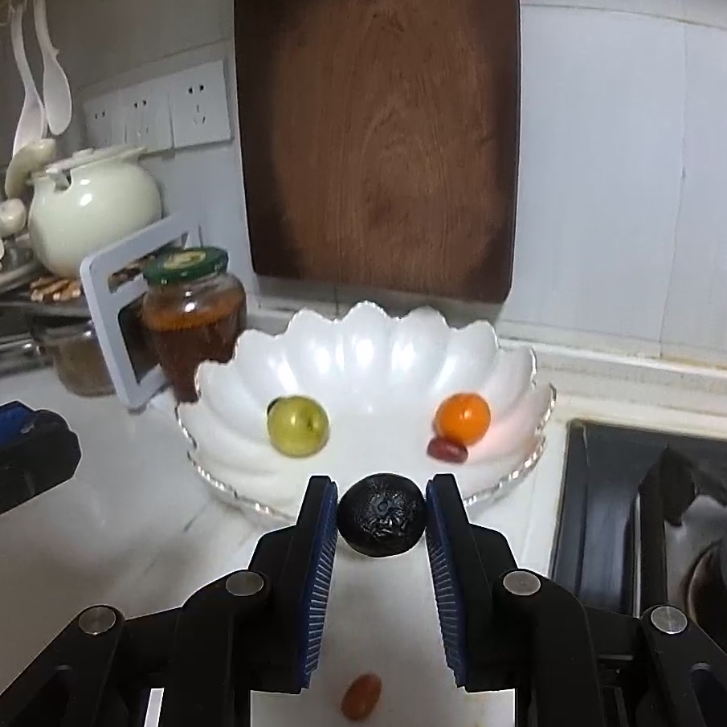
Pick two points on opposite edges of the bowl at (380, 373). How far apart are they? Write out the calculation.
Actual span ≈ 27.6 cm
Edge pixels: (181, 426), (553, 391)
Span in pixels = √((553 − 181)² + (426 − 391)²) = 374 px
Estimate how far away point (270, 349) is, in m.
0.45
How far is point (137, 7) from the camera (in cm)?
42.7
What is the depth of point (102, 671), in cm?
4.9
